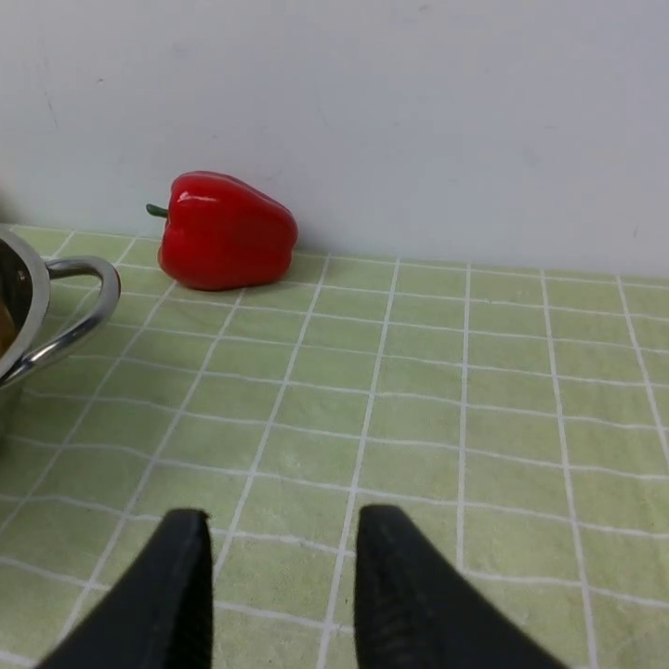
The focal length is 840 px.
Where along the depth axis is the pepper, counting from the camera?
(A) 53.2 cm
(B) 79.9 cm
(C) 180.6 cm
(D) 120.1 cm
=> A
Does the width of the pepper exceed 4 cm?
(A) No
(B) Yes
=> B
